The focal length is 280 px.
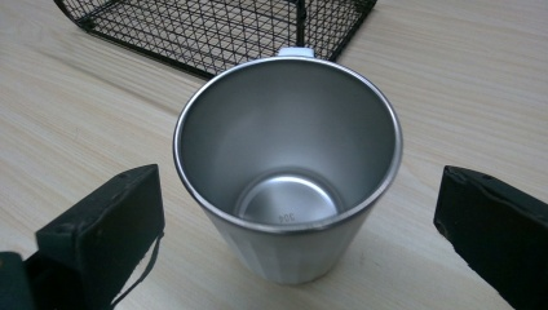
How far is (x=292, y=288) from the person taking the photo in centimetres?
16.7

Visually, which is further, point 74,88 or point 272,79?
point 74,88

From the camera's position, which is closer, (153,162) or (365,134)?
(365,134)

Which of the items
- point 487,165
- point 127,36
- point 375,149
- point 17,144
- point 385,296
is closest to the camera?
point 375,149

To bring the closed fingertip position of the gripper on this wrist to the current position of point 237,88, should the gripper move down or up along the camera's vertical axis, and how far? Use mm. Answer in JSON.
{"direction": "up", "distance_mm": 40}

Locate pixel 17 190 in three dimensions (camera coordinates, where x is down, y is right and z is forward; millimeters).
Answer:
(28, -203, 221)

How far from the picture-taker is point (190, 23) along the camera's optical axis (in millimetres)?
339

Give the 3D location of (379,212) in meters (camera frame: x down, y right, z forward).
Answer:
(0.040, 0.073, 0.193)

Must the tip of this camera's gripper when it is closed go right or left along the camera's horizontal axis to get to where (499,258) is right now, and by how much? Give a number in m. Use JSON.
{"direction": "right", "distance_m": 0.046}

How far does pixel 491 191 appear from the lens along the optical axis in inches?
2.70

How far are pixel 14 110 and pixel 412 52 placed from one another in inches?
15.87

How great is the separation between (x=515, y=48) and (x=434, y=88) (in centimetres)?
11.0

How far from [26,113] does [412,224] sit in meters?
0.35

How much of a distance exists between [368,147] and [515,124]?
7.06 inches

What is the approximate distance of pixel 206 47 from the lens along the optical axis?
0.31 meters

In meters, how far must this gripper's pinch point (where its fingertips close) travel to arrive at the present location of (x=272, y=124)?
0.06

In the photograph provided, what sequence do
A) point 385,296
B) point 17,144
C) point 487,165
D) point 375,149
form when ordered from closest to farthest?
point 375,149 < point 385,296 < point 487,165 < point 17,144

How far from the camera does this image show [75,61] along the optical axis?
315 millimetres

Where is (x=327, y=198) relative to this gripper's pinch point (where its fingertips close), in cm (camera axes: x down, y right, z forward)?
(2.1, 2.5, 6.3)

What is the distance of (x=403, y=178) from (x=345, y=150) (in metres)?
0.08

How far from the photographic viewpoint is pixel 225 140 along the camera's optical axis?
0.15 metres

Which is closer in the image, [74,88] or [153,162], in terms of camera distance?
[153,162]

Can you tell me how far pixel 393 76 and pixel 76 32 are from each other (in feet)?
1.25

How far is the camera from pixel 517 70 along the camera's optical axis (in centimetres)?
26.5

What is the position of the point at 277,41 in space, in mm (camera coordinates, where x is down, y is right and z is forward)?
(-124, 4, 308)

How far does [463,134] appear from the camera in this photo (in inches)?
8.90

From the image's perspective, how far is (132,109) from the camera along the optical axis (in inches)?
10.42
